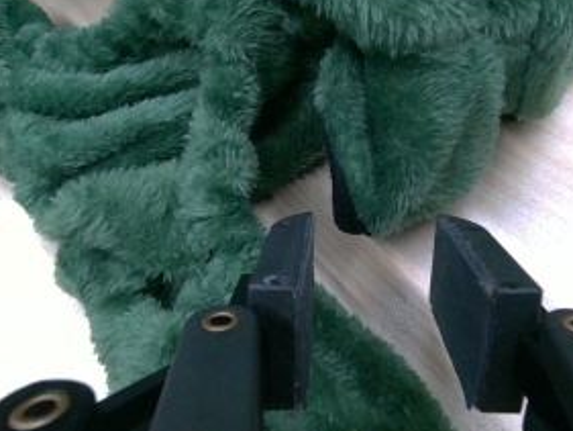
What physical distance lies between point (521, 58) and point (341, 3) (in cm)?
5.0

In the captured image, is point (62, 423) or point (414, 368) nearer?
point (62, 423)

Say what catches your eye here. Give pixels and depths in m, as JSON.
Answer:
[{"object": "cloth", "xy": [398, 125], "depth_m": 0.110}]

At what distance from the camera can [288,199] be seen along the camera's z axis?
0.476ft

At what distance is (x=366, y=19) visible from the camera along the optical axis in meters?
0.103

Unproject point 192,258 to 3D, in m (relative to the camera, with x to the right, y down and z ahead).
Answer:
(-0.021, 0.010, 0.102)

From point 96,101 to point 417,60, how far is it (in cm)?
9.8

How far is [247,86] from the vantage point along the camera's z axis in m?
0.120

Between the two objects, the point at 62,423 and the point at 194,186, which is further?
the point at 194,186

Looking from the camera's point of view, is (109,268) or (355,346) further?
(109,268)

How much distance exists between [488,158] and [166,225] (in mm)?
87

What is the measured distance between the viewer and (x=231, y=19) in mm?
120

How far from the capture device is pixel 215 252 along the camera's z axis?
3.95 inches

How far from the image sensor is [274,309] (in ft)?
0.225

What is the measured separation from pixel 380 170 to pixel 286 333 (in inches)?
2.41

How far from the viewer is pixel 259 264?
7.5 centimetres

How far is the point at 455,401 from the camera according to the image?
0.108 meters

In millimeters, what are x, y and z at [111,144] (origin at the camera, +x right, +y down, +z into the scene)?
(-51, -21, 136)
